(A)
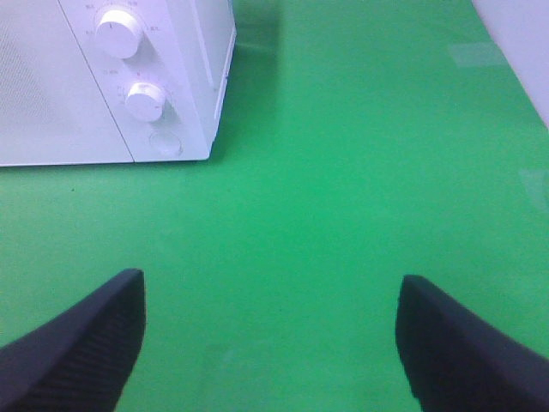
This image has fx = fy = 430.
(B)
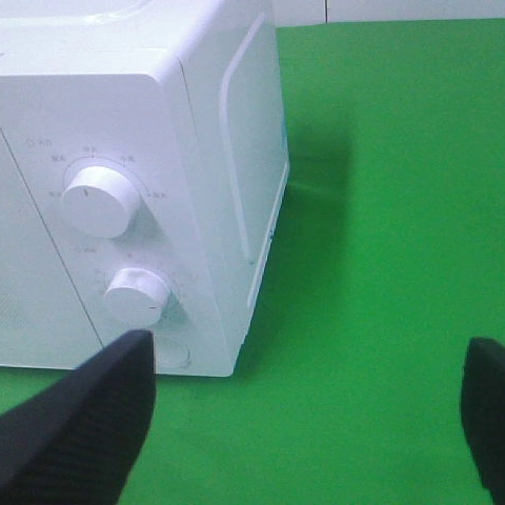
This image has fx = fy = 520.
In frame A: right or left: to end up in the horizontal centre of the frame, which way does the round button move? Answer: right
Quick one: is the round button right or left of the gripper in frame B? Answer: left
